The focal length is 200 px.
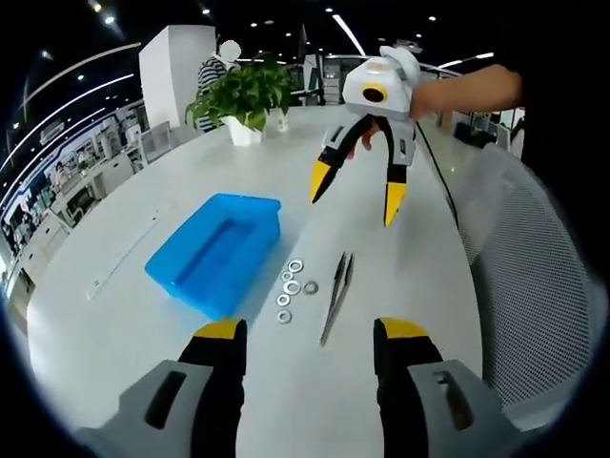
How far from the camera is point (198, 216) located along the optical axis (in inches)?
10.26

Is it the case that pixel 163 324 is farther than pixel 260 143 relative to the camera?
No

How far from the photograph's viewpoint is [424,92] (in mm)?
199

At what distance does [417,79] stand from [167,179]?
68.2 cm

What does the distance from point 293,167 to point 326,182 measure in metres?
0.271

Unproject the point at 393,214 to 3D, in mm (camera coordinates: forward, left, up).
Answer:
(197, -88, 16)

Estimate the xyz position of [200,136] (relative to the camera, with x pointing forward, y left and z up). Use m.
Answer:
(0.988, 0.649, 0.555)

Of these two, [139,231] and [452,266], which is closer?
[452,266]

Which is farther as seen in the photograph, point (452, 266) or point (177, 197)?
point (177, 197)

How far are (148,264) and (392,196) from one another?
29.2cm

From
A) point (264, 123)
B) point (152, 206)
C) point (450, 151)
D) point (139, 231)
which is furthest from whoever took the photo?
point (450, 151)

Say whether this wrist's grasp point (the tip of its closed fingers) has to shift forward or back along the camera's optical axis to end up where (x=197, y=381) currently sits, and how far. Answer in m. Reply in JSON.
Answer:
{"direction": "back", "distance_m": 0.067}

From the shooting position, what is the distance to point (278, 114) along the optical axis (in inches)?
28.44

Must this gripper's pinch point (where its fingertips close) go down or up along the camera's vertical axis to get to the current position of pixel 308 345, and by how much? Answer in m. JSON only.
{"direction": "down", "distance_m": 0.051}

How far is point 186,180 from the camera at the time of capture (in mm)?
486

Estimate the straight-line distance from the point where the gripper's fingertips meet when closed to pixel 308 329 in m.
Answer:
0.077

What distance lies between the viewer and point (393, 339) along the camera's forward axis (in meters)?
0.082

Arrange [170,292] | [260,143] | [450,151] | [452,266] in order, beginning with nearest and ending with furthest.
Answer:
1. [170,292]
2. [452,266]
3. [260,143]
4. [450,151]

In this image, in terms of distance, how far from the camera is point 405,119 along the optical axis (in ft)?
0.616

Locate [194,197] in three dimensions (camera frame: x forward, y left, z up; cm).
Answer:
(40.1, 25.9, 7.2)

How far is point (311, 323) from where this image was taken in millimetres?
186

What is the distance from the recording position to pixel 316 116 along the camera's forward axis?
1.051 meters

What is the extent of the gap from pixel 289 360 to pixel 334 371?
0.042 metres

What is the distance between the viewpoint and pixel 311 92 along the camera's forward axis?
159.9 centimetres

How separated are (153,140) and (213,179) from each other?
7.391ft

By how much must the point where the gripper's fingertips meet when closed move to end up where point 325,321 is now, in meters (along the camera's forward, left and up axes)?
(0.072, -0.013, -0.033)

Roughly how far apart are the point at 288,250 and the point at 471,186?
0.352 metres
